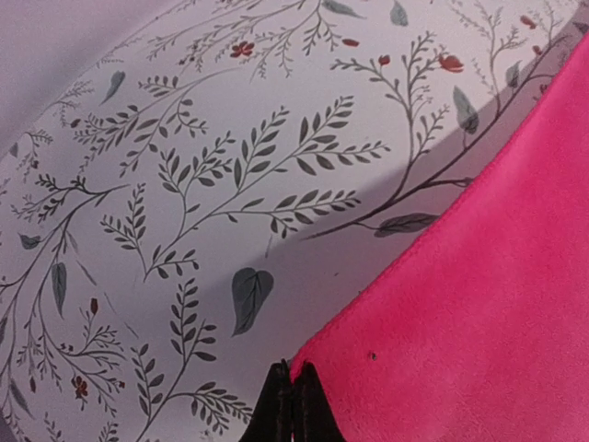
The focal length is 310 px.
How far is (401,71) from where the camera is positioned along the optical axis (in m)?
0.158

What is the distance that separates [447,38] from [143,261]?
0.734ft

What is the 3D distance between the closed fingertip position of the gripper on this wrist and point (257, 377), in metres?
0.042

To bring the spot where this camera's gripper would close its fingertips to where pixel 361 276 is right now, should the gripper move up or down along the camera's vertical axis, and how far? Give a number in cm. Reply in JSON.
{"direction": "up", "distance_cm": 2.5}

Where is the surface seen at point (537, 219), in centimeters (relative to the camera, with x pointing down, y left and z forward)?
(0.1, -12.5, 12.5)

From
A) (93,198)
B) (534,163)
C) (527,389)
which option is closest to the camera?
(527,389)

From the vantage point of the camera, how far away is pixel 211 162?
0.509ft

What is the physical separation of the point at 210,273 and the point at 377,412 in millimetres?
96

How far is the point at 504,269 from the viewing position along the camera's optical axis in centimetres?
12.0

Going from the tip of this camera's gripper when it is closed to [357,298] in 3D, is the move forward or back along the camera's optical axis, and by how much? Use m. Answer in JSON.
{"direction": "forward", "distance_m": 0.033}

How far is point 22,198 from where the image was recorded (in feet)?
0.548

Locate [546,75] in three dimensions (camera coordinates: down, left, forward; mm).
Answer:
(-96, -174, 150)

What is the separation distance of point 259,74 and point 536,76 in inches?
7.16

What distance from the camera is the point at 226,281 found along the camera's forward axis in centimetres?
14.0

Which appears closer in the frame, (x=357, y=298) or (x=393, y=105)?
(x=357, y=298)

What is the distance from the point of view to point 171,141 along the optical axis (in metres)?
0.161

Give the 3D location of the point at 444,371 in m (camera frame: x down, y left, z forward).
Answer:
(0.065, -0.064, 0.110)

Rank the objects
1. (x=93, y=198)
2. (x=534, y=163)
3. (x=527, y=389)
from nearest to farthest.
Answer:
(x=527, y=389), (x=534, y=163), (x=93, y=198)

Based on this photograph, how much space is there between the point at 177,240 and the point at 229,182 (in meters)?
0.039

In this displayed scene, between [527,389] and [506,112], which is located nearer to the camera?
[527,389]

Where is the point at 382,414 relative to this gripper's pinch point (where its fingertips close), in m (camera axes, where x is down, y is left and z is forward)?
(0.028, -0.036, 0.013)

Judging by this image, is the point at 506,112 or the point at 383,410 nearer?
the point at 383,410

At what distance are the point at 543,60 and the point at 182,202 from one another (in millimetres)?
255

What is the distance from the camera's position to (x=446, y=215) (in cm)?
13.0

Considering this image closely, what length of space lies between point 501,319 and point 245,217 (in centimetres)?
12.9

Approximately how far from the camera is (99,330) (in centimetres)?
13.9

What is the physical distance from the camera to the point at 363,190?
144 mm
